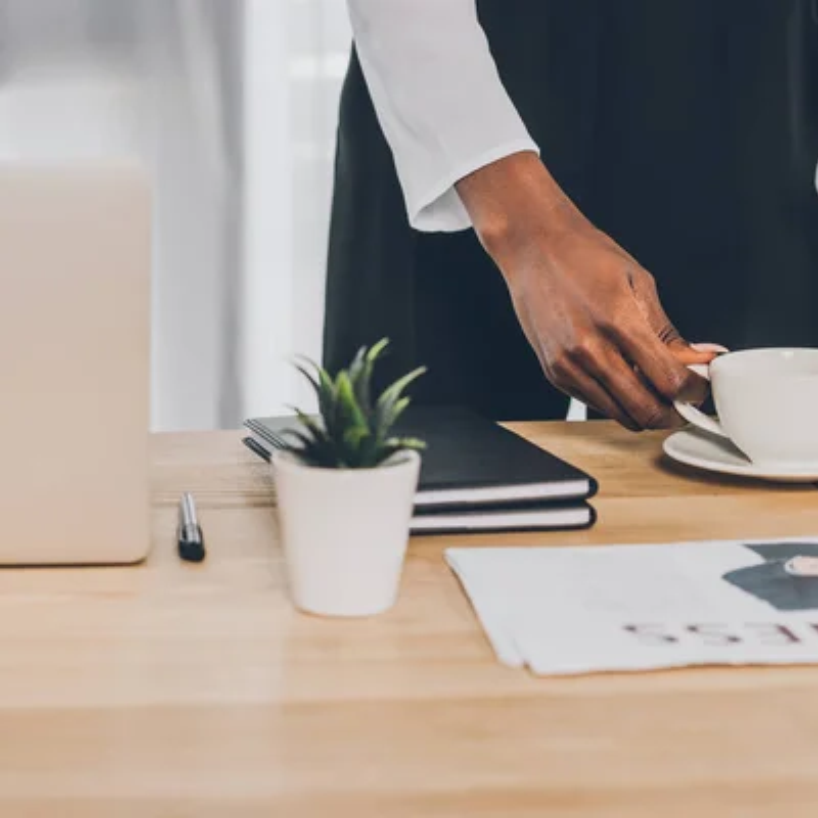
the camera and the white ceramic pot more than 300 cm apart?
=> no
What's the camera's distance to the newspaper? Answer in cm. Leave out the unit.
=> 130
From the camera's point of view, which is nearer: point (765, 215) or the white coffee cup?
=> white coffee cup
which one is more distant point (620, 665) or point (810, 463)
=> point (810, 463)
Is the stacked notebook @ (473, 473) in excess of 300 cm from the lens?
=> no
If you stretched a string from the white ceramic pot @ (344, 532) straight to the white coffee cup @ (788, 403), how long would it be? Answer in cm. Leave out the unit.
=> 36
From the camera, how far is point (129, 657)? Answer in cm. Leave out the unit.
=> 124
